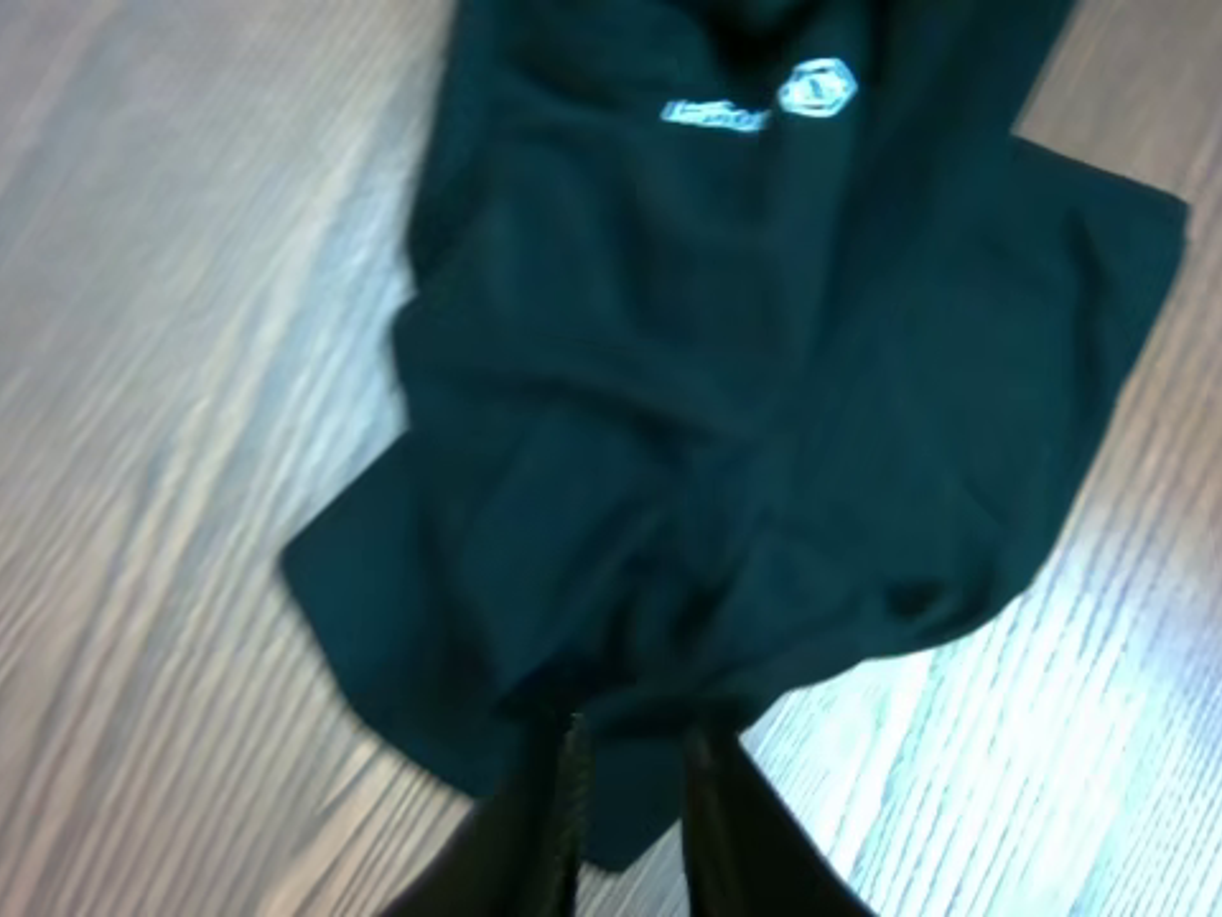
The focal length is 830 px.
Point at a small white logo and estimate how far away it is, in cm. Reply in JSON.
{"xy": [821, 87], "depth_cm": 31.8}
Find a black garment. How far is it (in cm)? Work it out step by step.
Pixel: (770, 342)
Edges: (415, 300), (1068, 507)
Size in pixels = √((1068 - 415)² + (507 - 300)²) = 685 px
Real size ≈ 26.8 cm
Distance from the camera = focal length · real size / size in pixels = 830 · 26.8 / 685 = 32.5 cm
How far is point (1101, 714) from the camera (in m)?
0.33
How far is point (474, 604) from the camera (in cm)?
30.6
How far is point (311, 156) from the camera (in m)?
0.31
